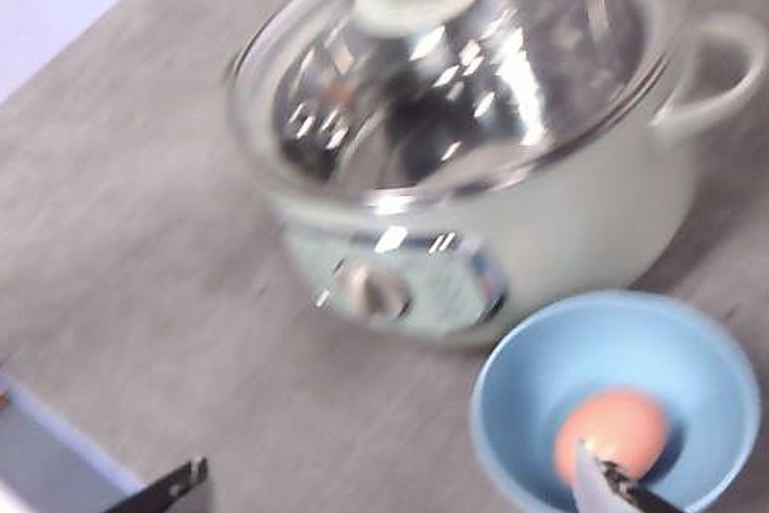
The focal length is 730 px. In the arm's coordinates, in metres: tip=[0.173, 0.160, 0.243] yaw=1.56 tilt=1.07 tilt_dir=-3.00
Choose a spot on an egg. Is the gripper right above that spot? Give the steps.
Egg: pixel (613, 428)
Spot straight below the gripper: below the picture
Error right in the picture ≈ 0.051 m
Error up in the picture ≈ 0.117 m
Picture right, in the arm's axes = (cos(yaw), sin(yaw)) = (cos(1.56), sin(1.56)) = (0.011, 1.000)
Picture up, in the arm's axes = (-sin(yaw), cos(yaw)) = (-1.000, 0.011)
Move = error right × picture right + error up × picture up = 0.051 × (0.011, 1.000) + 0.117 × (-1.000, 0.011) = (-0.116, 0.052) m
New position = tip + move = (0.173, 0.160) + (-0.116, 0.052) = (0.057, 0.212) m
Length of the move = √((-0.116)² + 0.052²) = 0.127 m
Lined up (within 0.02 m)? 0.127 ≥ 0.02, so no
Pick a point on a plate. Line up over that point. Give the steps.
Plate: pixel (683, 363)
Spot straight below the gripper: below the picture
Error right in the picture ≈ 0.089 m
Error up in the picture ≈ 0.150 m
Picture right, in the arm's axes = (cos(yaw), sin(yaw)) = (cos(1.56), sin(1.56)) = (0.011, 1.000)
Picture up, in the arm's axes = (-sin(yaw), cos(yaw)) = (-1.000, 0.011)
Move = error right × picture right + error up × picture up = 0.089 × (0.011, 1.000) + 0.150 × (-1.000, 0.011) = (-0.149, 0.091) m
New position = tip + move = (0.173, 0.160) + (-0.149, 0.091) = (0.024, 0.251) m
Length of the move = √((-0.149)² + 0.091²) = 0.175 m
Lined up before moving (within 0.02 m)? 0.175 ≥ 0.02, so no
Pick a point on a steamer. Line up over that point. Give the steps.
Steamer: pixel (518, 223)
Spot straight below the gripper: below the picture
Error right in the picture ≈ 0.023 m
Error up in the picture ≈ 0.182 m
Picture right, in the arm's axes = (cos(yaw), sin(yaw)) = (cos(1.56), sin(1.56)) = (0.011, 1.000)
Picture up, in the arm's axes = (-sin(yaw), cos(yaw)) = (-1.000, 0.011)
Move = error right × picture right + error up × picture up = 0.023 × (0.011, 1.000) + 0.182 × (-1.000, 0.011) = (-0.182, 0.025) m
New position = tip + move = (0.173, 0.160) + (-0.182, 0.025) = (-0.009, 0.185) m
Length of the move = √((-0.182)² + 0.025²) = 0.184 m
Lined up before moving (within 0.02 m)? 0.184 ≥ 0.02, so no
